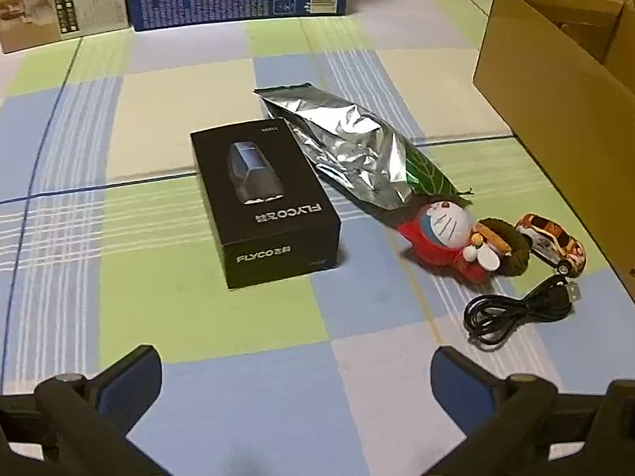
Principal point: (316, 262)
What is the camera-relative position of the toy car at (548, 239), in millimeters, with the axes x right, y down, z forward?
(194, 2, 335)
